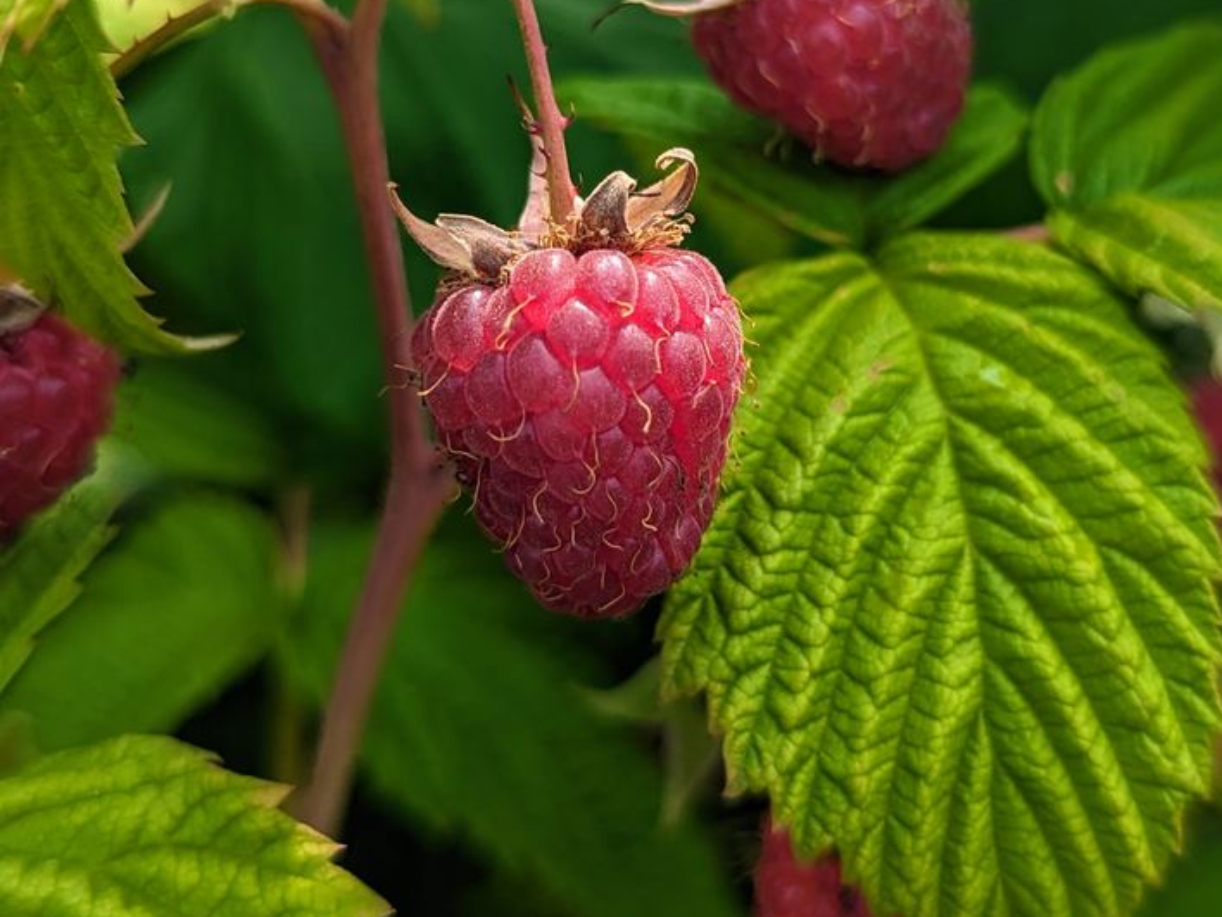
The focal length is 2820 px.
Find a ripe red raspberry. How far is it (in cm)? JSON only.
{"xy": [589, 415], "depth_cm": 15.7}
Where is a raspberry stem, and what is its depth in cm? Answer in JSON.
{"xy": [532, 38], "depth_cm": 15.7}
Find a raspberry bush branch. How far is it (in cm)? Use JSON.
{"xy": [390, 311], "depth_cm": 17.8}
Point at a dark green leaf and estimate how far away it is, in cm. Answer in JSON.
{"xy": [522, 752], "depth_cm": 21.9}
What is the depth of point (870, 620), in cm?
17.1
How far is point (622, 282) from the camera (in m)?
0.157
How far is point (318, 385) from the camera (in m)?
0.236
